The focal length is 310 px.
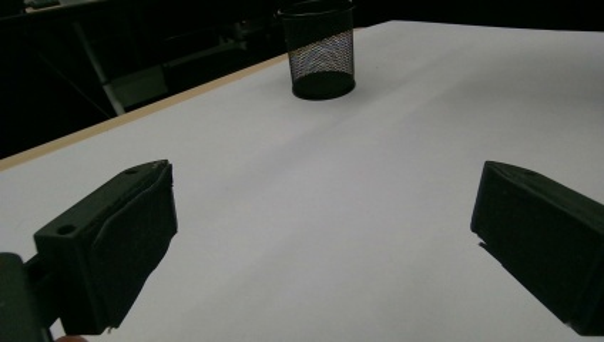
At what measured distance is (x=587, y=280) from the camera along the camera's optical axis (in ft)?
0.205

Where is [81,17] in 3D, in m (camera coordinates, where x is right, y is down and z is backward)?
(-0.638, -0.444, -0.887)

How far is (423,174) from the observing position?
0.814ft

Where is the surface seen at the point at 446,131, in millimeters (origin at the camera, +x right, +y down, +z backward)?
(138, -38, -294)

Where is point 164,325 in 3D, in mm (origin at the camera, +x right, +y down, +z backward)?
(-76, 85, -170)

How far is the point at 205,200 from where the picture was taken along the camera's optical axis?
0.255m

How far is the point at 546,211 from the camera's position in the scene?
6.9cm

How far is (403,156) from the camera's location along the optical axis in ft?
0.891

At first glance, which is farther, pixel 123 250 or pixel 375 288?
pixel 375 288

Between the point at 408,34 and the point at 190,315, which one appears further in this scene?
the point at 408,34

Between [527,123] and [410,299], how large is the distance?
22.9cm

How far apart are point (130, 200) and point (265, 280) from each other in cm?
13.0

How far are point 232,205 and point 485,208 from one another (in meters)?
0.191

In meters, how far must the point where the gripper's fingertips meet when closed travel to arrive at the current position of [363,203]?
0.125

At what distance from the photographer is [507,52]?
0.452 meters

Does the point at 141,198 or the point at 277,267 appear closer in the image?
the point at 141,198

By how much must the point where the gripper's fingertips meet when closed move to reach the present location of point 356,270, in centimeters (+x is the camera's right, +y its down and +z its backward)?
(2.3, 5.7, -7.2)

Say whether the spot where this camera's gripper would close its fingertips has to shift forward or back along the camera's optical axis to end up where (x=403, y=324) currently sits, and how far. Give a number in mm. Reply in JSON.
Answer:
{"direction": "forward", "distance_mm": 44}

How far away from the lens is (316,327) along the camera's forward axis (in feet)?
0.523

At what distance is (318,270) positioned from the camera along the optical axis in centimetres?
18.7

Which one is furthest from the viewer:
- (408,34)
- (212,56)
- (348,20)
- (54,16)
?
(212,56)

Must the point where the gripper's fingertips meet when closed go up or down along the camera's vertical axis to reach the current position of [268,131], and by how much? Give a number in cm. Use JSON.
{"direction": "up", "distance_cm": 4.5}

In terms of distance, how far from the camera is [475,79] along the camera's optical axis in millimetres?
383

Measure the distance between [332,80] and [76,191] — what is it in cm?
29.3

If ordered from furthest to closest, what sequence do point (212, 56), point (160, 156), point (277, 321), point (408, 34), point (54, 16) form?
point (212, 56) → point (54, 16) → point (408, 34) → point (160, 156) → point (277, 321)

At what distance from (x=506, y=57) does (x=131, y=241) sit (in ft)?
1.697

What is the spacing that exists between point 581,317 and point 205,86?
1.620 feet
